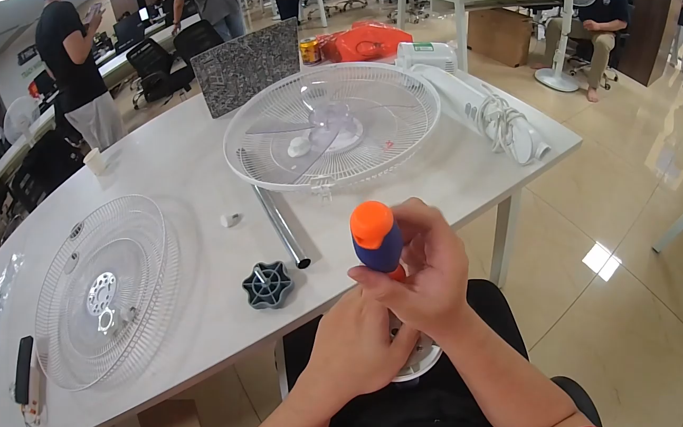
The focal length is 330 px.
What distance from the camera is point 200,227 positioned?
1.920 feet

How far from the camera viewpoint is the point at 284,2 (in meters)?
4.535

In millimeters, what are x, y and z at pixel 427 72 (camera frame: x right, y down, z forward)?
(190, -333, 691)

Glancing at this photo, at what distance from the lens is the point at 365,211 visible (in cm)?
19.8

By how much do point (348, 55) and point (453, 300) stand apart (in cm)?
88.8

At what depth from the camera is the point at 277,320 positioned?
0.427 meters

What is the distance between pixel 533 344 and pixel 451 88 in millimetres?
961

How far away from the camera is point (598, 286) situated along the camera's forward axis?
1.061 metres

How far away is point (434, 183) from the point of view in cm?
54.7

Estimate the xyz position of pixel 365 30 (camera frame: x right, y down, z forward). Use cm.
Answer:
(5.5, -58.7, 92.7)

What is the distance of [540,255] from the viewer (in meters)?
1.193

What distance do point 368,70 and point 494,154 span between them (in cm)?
40.6

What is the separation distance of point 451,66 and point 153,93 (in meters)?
2.894

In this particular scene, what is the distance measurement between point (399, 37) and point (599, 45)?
2.187 m

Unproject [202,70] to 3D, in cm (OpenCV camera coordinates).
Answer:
(-37.4, -36.4, 73.0)

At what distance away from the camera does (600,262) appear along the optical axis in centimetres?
112.4

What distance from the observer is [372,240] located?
0.643 ft

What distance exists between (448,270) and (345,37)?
0.936 m
